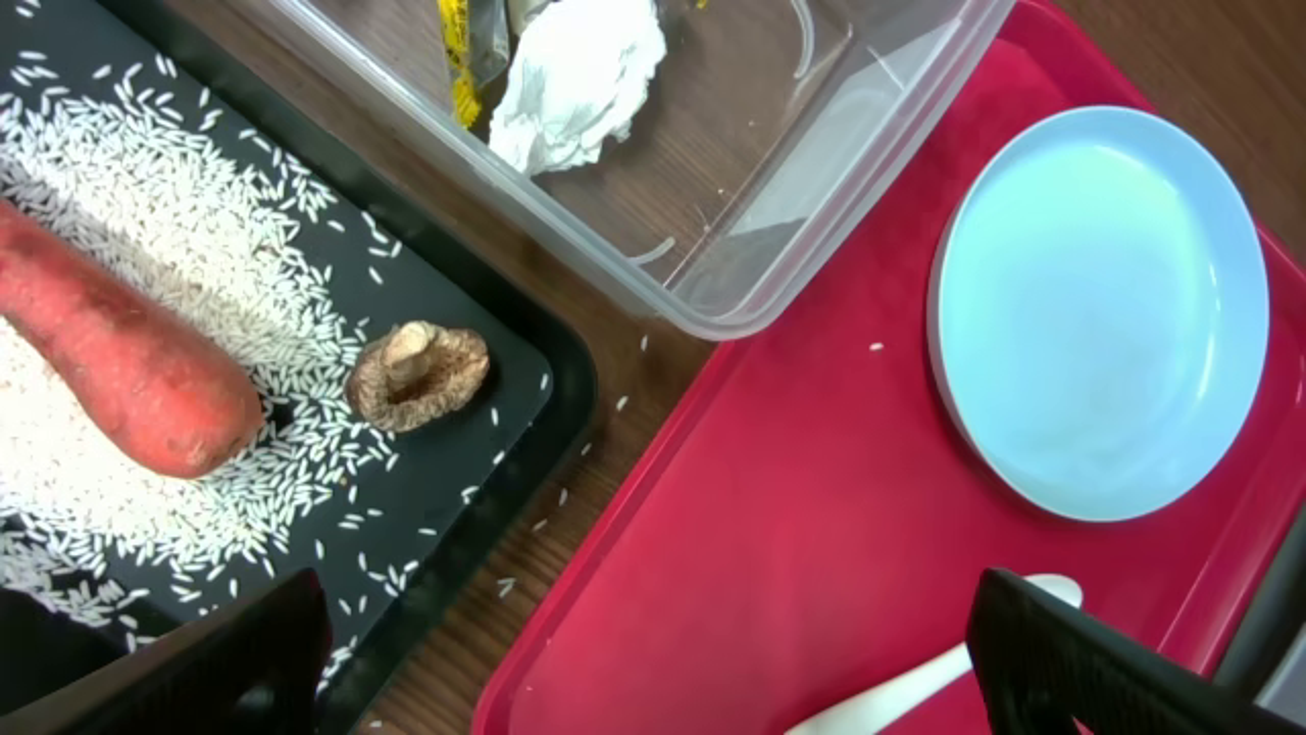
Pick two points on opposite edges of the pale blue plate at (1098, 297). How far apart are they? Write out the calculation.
Actual size ≈ 18.8 cm
Edges: (1099, 109), (1099, 519)
Size in the image = 519 − 109 = 410 px
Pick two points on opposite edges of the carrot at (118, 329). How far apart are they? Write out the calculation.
Actual size ≈ 3.3 cm
Edges: (75, 392), (143, 296)
Size in the image = √((143 − 75)² + (392 − 296)²) = 118 px
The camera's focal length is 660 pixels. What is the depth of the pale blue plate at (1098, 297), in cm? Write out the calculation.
Depth = focal length × actual size / size in the image = 660 × 18.8 / 410 = 30.3 cm
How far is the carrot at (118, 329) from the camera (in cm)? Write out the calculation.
Depth = focal length × actual size / size in the image = 660 × 3.3 / 118 = 18.5 cm
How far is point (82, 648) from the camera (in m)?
0.216
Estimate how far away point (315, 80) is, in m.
0.231
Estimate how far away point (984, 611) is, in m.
0.092
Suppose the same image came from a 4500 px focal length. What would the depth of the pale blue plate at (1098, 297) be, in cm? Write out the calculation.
Depth = focal length × actual size / size in the image = 4500 × 18.8 / 410 = 206.3 cm
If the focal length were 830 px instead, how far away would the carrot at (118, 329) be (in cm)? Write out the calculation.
Depth = focal length × actual size / size in the image = 830 × 3.3 / 118 = 23.2 cm
